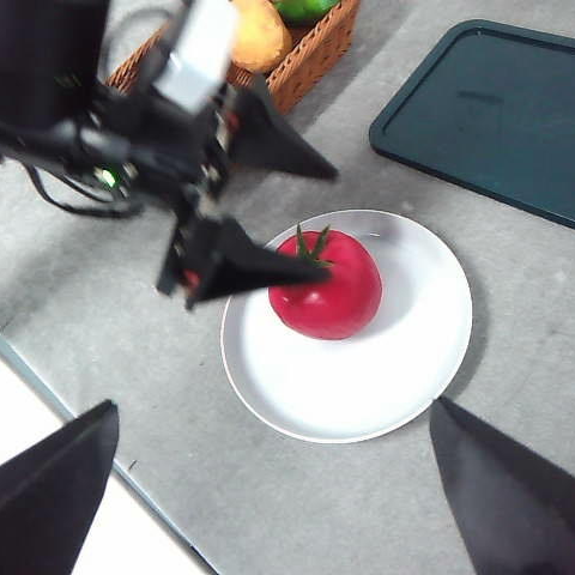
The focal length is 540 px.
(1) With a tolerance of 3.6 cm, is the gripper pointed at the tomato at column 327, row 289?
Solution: No.
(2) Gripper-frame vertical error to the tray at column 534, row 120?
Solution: 3.9 cm up.
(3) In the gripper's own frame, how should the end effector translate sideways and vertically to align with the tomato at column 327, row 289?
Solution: 3.4 cm to the right, then 5.7 cm down.
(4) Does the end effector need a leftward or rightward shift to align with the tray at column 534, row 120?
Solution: Right.
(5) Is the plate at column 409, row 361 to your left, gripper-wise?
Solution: No.
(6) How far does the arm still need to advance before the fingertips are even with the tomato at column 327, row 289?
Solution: 22.1 cm.
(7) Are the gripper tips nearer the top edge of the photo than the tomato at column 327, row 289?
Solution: No.
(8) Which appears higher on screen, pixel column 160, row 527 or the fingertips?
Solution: The fingertips.
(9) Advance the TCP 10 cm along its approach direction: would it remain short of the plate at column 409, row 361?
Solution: Yes.
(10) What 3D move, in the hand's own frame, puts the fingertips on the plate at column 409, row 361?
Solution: 9.2 cm to the right, then 11.1 cm down, then 22.4 cm forward.
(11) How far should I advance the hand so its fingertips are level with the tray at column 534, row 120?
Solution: 34.2 cm.
